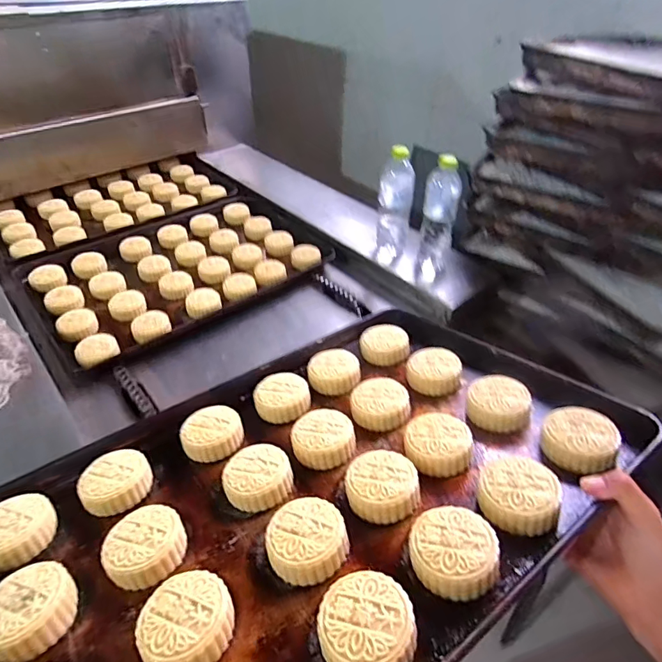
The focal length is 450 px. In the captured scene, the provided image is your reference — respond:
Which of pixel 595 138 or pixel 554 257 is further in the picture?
pixel 554 257

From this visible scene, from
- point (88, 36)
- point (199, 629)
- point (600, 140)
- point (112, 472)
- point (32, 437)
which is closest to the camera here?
point (199, 629)

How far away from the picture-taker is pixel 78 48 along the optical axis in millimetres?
1112

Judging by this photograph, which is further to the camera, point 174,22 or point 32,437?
point 174,22

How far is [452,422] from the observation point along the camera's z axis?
470 mm

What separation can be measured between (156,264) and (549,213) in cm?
85.0

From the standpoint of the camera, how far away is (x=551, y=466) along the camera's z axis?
0.441 metres

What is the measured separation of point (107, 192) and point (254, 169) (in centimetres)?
42.1

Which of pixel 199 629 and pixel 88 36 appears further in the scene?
pixel 88 36

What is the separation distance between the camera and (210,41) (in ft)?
4.221

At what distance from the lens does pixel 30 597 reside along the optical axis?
0.355m

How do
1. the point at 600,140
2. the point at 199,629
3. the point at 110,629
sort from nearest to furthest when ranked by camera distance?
the point at 199,629, the point at 110,629, the point at 600,140

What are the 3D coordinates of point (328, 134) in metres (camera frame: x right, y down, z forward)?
(-0.010, -0.852, 1.954)

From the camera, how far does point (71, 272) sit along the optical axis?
975 mm

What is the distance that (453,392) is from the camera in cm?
55.3

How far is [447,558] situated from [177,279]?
775 mm

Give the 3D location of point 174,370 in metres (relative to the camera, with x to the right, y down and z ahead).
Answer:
(-0.284, 0.072, 0.816)

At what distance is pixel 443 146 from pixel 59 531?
1602 millimetres

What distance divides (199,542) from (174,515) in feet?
0.109

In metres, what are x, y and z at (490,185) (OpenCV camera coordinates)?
(0.338, -0.308, 0.956)

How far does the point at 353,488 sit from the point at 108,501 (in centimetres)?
24.3

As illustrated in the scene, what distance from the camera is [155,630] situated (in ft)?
1.059

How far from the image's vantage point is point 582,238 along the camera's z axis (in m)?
0.941
